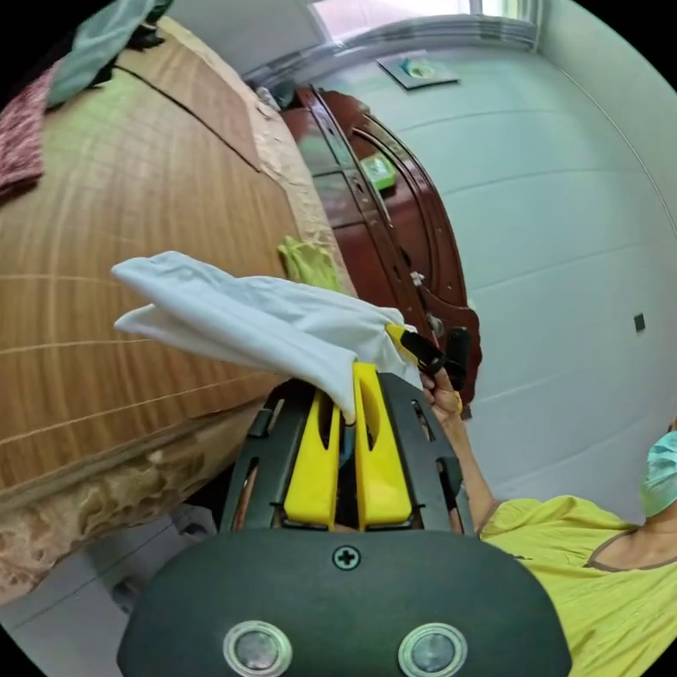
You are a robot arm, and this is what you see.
In this photo, does the spot at pixel <147, 251> lie less than 0.2 metres from the point the shot was taken from? Format: JSON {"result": false}
I'd like the distance from the camera to the spot at pixel <550, 358>. (Unit: metres) Format: JSON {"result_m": 1.28}
Of the spot at pixel <479, 216> and the spot at pixel <153, 349>, which lies nearer to the camera? Format: JSON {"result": "spot at pixel <153, 349>"}
Estimate how far from the lens the spot at pixel <359, 208> is. (Unit: metres) Format: JSON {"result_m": 1.34}
